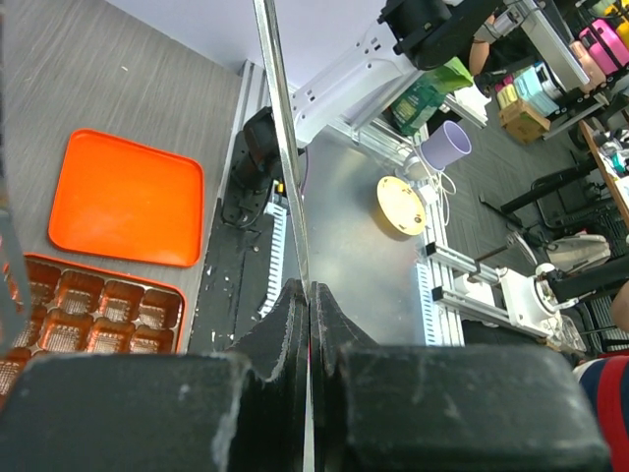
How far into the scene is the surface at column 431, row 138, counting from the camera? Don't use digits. Eighty-seven centimetres.
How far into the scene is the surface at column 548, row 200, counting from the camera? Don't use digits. Three hundred eighty-three centimetres.
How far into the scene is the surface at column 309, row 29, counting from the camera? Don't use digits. Seventy-six centimetres.
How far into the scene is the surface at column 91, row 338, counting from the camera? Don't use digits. Forty-three centimetres.
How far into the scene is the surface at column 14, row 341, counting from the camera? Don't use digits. Thirty-nine centimetres.
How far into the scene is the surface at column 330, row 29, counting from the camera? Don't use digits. Seventy-six centimetres.
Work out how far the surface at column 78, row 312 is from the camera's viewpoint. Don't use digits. Forty-three centimetres.
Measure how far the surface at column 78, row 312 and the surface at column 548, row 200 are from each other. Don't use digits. Four hundred thirty centimetres.
